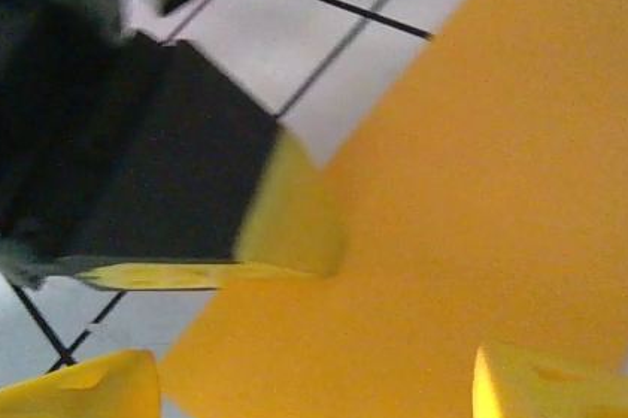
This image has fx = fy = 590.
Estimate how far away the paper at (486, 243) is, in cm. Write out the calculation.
Physical span ~ 9.8 cm
Endpoints: (352, 131), (623, 358)
Span in pixels = sqrt((623 - 352)**2 + (358 - 131)**2) = 354 px
Distance = focal length * physical span / span in pixels = 590 * 9.8 / 354 = 16.3 cm
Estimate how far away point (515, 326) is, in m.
0.158
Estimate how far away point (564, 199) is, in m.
0.172
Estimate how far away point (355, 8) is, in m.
0.287
